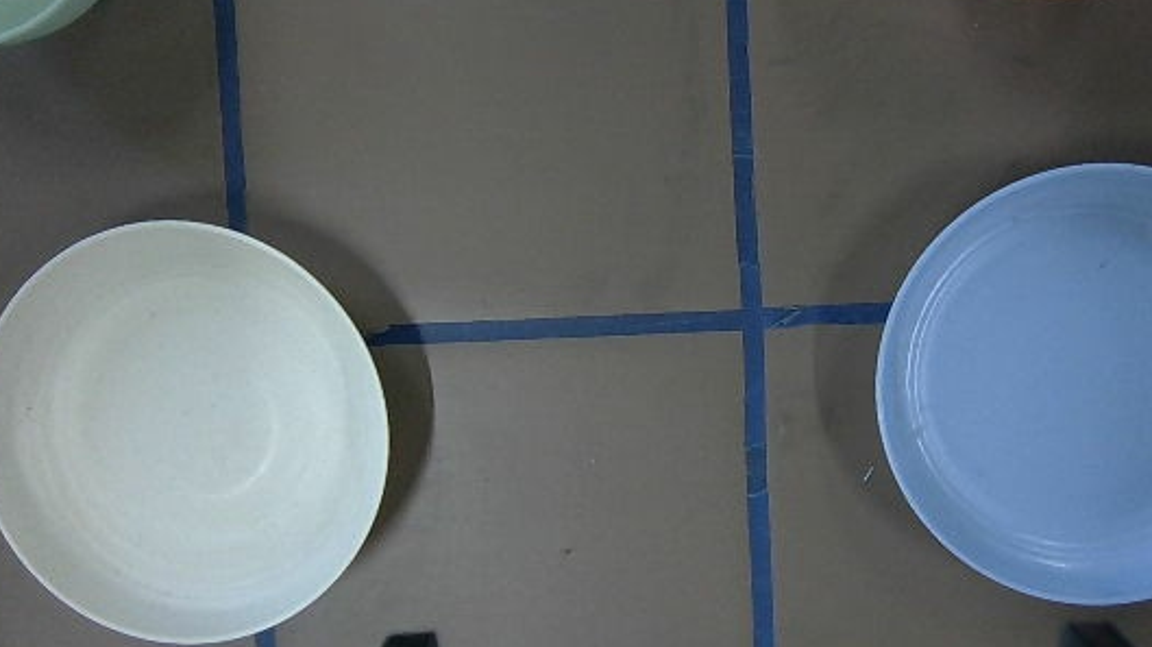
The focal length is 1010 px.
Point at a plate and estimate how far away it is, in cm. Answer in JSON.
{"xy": [1103, 360], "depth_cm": 47.5}
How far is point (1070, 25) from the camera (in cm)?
47.1
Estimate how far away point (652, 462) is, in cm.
49.2
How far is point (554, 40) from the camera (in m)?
0.48
